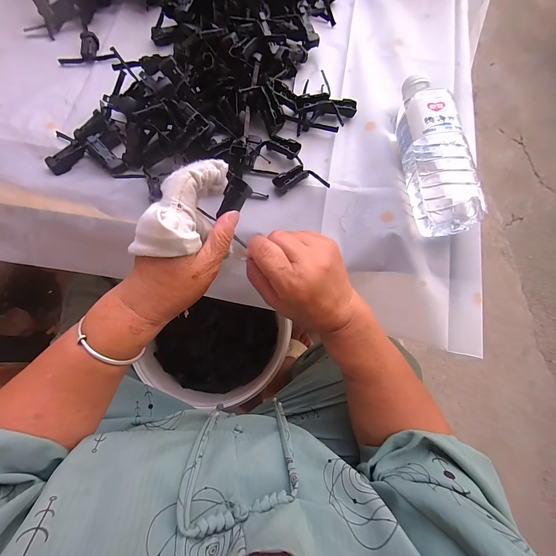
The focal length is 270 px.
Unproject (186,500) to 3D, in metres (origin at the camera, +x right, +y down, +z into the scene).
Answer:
(-0.061, 0.149, 0.179)

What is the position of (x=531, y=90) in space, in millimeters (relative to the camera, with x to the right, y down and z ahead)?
(1050, -778, 1106)

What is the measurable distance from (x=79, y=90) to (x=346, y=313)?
47.1 centimetres

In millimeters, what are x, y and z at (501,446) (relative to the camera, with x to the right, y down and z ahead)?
(627, 473, 749)

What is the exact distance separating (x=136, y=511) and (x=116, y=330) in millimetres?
120

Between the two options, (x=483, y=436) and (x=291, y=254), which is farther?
(x=483, y=436)

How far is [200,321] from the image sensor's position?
0.563 meters

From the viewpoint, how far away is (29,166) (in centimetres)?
33.0

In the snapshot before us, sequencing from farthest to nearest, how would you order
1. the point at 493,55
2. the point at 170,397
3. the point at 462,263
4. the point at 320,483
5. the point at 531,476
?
1. the point at 493,55
2. the point at 531,476
3. the point at 170,397
4. the point at 462,263
5. the point at 320,483

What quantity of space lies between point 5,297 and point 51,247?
0.601 m

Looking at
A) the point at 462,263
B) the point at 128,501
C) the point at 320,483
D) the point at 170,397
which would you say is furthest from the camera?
the point at 170,397

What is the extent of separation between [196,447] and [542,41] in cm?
191.0

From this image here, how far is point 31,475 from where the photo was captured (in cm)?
19.8

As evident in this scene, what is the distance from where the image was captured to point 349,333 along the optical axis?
0.835 feet

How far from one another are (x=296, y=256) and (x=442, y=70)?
15.71 inches

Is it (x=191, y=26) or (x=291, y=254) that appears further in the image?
(x=191, y=26)

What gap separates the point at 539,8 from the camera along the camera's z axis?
118.2 cm

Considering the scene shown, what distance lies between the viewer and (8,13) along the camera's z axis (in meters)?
0.401

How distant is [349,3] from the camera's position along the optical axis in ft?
1.387

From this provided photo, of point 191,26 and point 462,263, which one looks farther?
point 191,26

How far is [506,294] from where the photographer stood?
875 millimetres

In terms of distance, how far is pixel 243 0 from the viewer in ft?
1.138

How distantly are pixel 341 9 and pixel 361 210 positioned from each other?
35.2cm
